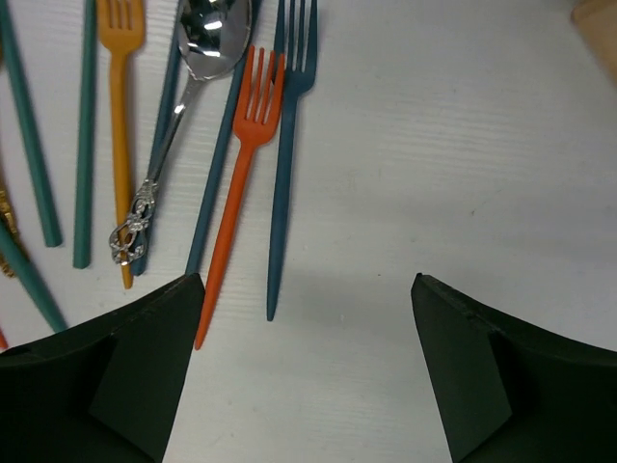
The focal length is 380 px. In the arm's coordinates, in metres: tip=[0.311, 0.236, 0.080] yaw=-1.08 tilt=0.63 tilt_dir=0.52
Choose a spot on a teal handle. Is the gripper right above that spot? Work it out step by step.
Teal handle: at (48, 216)
Where the gripper would land: (310, 239)
Gap right in the picture ≈ -0.148 m
Gap up in the picture ≈ 0.016 m
Picture right, in the arm's axes = (cos(yaw), sin(yaw)) = (cos(-1.08), sin(-1.08)) = (0.471, -0.882)
Picture up, in the arm's axes = (-sin(yaw), cos(yaw)) = (0.882, 0.471)
Move = gap right * picture right + gap up * picture up = -0.148 * (0.471, -0.882) + 0.016 * (0.882, 0.471) = (-0.056, 0.138) m
Goal = tip + move = (0.311, 0.236) + (-0.056, 0.138) = (0.255, 0.374) m
Length of the move = sqrt((-0.056)^2 + 0.138^2) = 0.149 m
Lined up (within 0.02 m)? 0.149 >= 0.02, so no
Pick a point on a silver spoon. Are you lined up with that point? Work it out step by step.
Silver spoon: at (213, 26)
Where the gripper would land: (310, 239)
Gap right in the picture ≈ -0.044 m
Gap up in the picture ≈ 0.109 m
Picture right, in the arm's axes = (cos(yaw), sin(yaw)) = (cos(-1.08), sin(-1.08)) = (0.471, -0.882)
Picture up, in the arm's axes = (-sin(yaw), cos(yaw)) = (0.882, 0.471)
Move = gap right * picture right + gap up * picture up = -0.044 * (0.471, -0.882) + 0.109 * (0.882, 0.471) = (0.075, 0.090) m
Goal = tip + move = (0.311, 0.236) + (0.075, 0.090) = (0.386, 0.326) m
Length of the move = sqrt(0.075^2 + 0.090^2) = 0.117 m
Lined up (within 0.02 m)? 0.117 >= 0.02, so no
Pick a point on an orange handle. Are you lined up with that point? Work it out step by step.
Orange handle: at (243, 164)
Where the gripper would land: (310, 239)
Gap right in the picture ≈ -0.035 m
Gap up in the picture ≈ 0.043 m
Picture right, in the arm's axes = (cos(yaw), sin(yaw)) = (cos(-1.08), sin(-1.08)) = (0.471, -0.882)
Picture up, in the arm's axes = (-sin(yaw), cos(yaw)) = (0.882, 0.471)
Move = gap right * picture right + gap up * picture up = -0.035 * (0.471, -0.882) + 0.043 * (0.882, 0.471) = (0.021, 0.051) m
Goal = tip + move = (0.311, 0.236) + (0.021, 0.051) = (0.332, 0.287) m
Length of the move = sqrt(0.021^2 + 0.051^2) = 0.055 m
Lined up (within 0.02 m)? 0.055 >= 0.02, so no
